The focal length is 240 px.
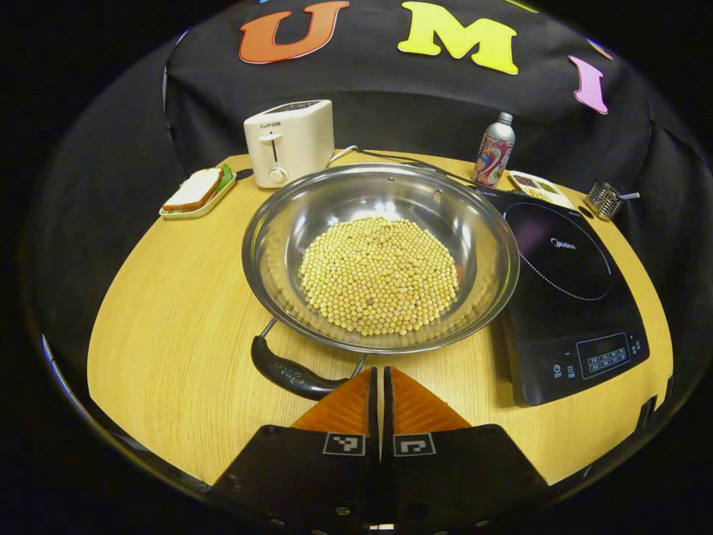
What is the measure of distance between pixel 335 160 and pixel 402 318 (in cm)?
40.0

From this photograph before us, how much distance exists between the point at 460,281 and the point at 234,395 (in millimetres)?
253

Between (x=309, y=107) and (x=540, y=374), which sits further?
(x=309, y=107)

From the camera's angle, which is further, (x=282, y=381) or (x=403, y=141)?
(x=403, y=141)

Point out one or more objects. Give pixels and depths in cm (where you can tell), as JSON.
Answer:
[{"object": "black induction cooktop", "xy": [567, 290], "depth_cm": 17.3}, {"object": "metal utensil holder", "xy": [604, 199]}, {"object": "cable", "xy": [404, 159]}, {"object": "wide steel pot", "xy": [486, 253], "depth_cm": 21.3}, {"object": "small tray", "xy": [203, 210], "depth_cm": 32.2}, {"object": "printed bottle", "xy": [493, 157], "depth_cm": 33.7}]

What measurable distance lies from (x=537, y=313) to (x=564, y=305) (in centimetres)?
4.1

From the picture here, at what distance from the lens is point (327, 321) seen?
0.205 metres

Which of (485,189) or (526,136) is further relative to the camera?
(526,136)

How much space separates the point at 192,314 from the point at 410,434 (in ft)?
0.832

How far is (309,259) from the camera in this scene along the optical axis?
0.252 meters

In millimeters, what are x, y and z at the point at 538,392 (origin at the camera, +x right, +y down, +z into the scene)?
(132, 108, 115)

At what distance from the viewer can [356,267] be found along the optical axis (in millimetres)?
244

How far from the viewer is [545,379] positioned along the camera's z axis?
0.120 metres

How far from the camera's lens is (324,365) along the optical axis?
187 millimetres

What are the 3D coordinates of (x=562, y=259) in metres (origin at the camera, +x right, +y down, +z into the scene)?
(0.240, -0.012, 0.201)

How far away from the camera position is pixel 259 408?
0.157m

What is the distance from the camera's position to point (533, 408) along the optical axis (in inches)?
5.34

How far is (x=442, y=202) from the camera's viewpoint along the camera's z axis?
26.3cm
